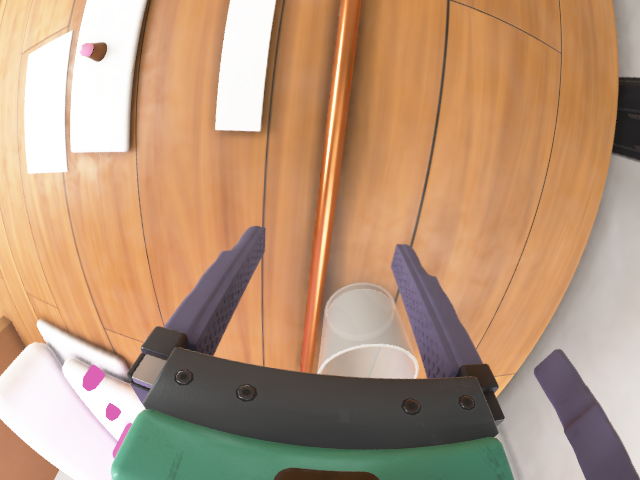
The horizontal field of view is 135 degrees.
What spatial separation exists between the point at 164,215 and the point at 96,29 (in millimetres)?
230

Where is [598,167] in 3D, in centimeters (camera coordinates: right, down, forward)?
(33.7, -8.8, 19.5)

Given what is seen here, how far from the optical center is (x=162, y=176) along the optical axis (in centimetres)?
22.9

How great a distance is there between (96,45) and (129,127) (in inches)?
3.96

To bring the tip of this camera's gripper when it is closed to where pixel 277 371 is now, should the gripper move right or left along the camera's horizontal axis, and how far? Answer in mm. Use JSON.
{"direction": "left", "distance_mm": 16}

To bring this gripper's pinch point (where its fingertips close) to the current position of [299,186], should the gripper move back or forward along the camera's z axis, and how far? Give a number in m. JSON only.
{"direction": "forward", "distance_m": 0.062}

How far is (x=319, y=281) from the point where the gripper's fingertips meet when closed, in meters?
0.088

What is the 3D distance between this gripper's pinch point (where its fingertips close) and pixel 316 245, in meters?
0.068

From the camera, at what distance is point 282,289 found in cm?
27.3

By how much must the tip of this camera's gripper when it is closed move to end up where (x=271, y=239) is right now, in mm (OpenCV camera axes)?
(-52, -5, 83)

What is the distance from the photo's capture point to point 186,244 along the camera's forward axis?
0.845ft

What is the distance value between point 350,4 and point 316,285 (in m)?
0.245

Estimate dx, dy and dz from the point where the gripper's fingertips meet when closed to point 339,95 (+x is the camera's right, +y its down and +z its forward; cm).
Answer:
(0.8, -11.3, 1.5)

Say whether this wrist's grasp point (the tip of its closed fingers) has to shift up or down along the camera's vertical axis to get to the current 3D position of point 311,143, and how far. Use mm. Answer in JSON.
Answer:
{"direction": "up", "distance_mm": 84}

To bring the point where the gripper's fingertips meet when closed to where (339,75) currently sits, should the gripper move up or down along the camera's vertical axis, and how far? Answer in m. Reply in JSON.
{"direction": "up", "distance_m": 0.128}

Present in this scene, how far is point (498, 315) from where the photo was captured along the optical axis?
281 millimetres

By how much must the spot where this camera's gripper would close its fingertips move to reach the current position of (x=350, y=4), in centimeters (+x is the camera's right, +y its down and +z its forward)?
(1.7, -18.4, -1.6)

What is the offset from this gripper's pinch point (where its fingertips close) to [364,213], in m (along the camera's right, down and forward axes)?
(0.033, -0.028, 0.069)

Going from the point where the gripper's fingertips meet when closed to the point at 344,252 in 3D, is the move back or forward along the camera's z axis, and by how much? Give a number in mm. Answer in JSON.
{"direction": "forward", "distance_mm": 85}

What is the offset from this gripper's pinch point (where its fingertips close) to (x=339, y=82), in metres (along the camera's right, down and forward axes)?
(0.008, -0.123, 0.012)
